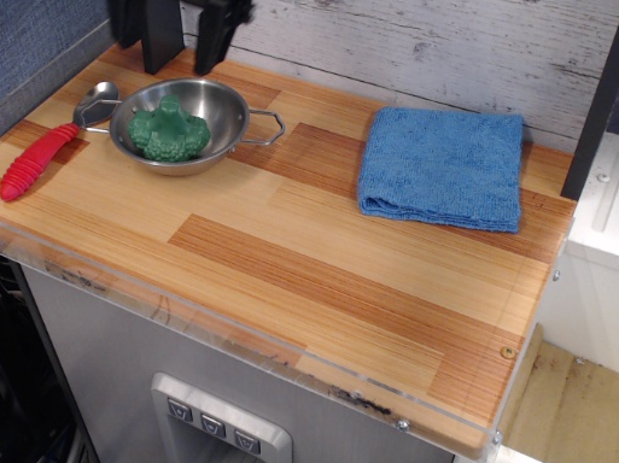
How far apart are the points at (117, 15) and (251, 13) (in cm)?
8.3
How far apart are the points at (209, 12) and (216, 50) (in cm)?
2.3
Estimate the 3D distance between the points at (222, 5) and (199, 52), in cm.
3.5
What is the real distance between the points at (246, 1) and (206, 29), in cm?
2.8
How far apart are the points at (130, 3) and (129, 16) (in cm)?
0.8
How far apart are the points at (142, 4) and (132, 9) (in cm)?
1.3
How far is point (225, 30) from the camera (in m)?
0.423
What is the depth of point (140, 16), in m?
0.463
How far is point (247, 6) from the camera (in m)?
0.419
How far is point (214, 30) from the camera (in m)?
0.421
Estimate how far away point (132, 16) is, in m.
0.453
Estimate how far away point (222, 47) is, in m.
0.453
